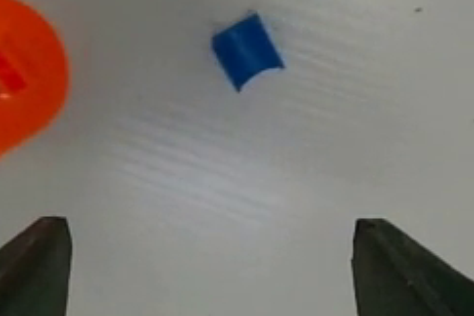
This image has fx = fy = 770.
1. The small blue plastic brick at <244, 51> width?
Around 1.5 centimeters, I'd say.
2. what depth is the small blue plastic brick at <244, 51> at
About 21.7 centimeters.
